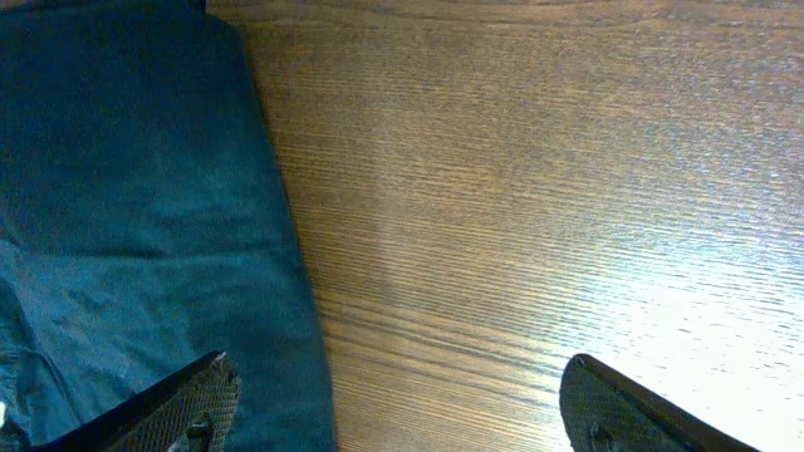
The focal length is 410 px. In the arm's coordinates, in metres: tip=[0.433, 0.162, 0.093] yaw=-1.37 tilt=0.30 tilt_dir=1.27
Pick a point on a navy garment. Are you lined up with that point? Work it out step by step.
Navy garment: at (98, 126)
Where the gripper would land: (457, 240)
Gap right in the picture: about -0.163 m
Gap up in the picture: about 0.051 m
Picture right, in the arm's axes = (cos(yaw), sin(yaw)) = (cos(-1.37), sin(-1.37)) = (0.199, -0.980)
Picture up, in the arm's axes = (-sin(yaw), cos(yaw)) = (0.980, 0.199)
Move = gap right * picture right + gap up * picture up = -0.163 * (0.199, -0.980) + 0.051 * (0.980, 0.199) = (0.018, 0.170) m
Goal = tip + move = (0.433, 0.162) + (0.018, 0.170) = (0.451, 0.332) m
Length of the move = sqrt(0.018^2 + 0.170^2) = 0.171 m
Lined up (within 0.02 m)? 0.171 >= 0.02, so no
